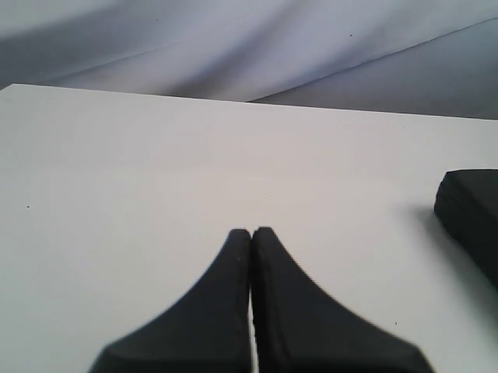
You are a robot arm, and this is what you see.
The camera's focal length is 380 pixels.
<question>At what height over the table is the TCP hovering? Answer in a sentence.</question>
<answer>To bring its tips level with the table, the hand must descend 0.184 meters.</answer>
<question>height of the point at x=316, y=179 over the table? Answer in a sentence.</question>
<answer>The point at x=316, y=179 is 0.000 meters above the table.</answer>
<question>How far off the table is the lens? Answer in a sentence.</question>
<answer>The lens's height over the table is 0.276 meters.</answer>
